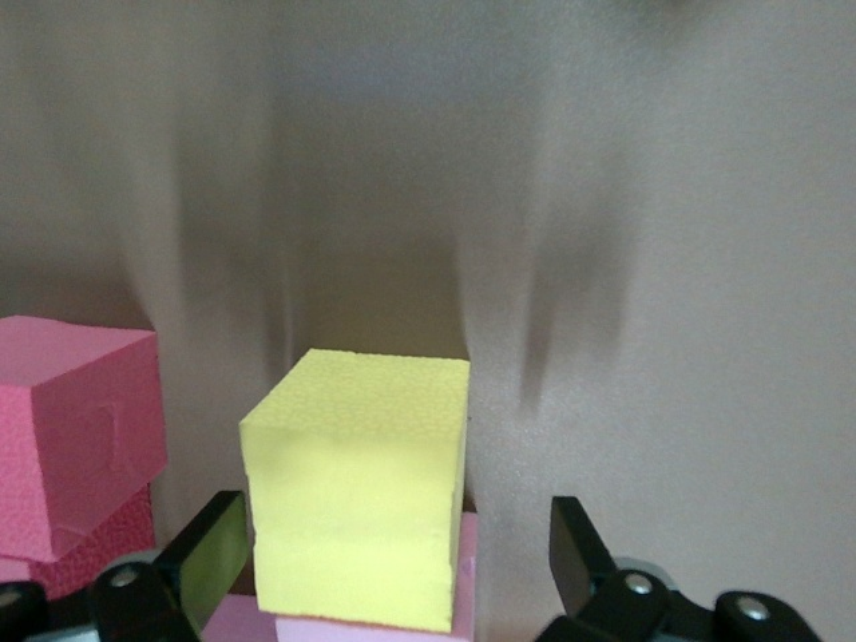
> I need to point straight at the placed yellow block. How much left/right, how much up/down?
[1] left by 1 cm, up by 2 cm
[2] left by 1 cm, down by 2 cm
1
